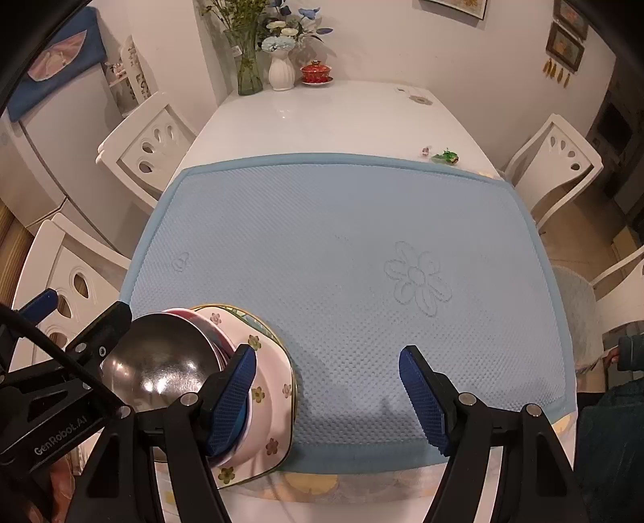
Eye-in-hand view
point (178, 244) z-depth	0.333 m
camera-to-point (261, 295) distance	0.296 m
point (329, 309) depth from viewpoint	0.288 m
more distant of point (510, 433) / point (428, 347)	point (428, 347)
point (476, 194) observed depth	0.381 m
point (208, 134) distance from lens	0.509 m
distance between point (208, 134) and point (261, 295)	0.510 m
